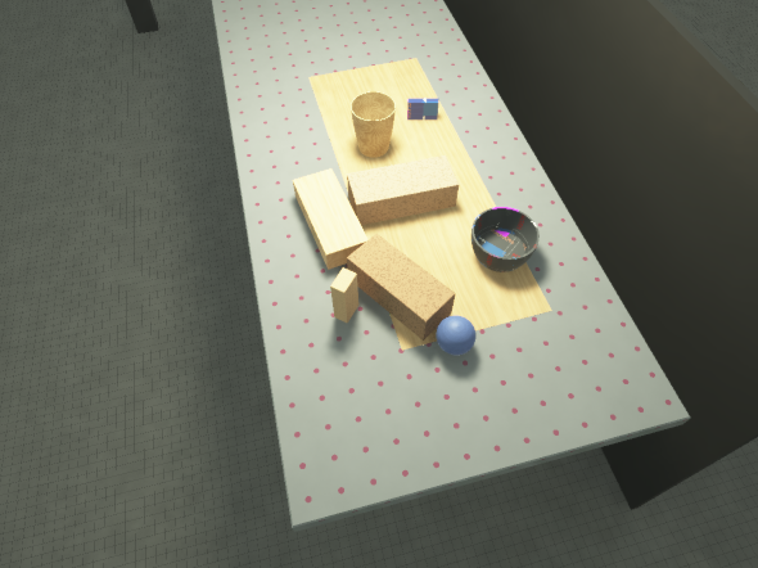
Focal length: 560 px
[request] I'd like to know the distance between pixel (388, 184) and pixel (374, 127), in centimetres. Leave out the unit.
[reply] 11.6
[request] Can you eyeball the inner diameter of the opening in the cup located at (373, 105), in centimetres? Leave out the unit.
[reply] 7.7
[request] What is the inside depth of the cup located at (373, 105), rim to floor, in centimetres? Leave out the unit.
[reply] 9.2
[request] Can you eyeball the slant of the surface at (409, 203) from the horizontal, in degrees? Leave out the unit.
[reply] 90
